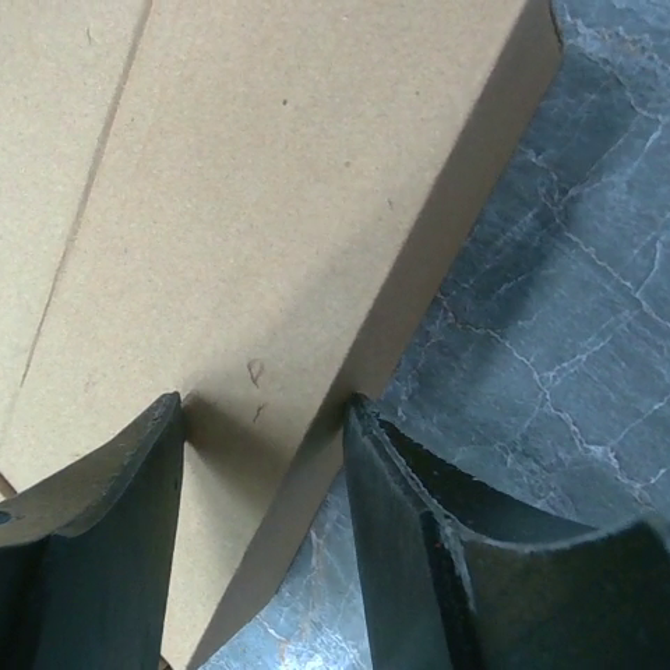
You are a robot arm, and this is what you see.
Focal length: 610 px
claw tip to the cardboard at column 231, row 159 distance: 5.9 cm
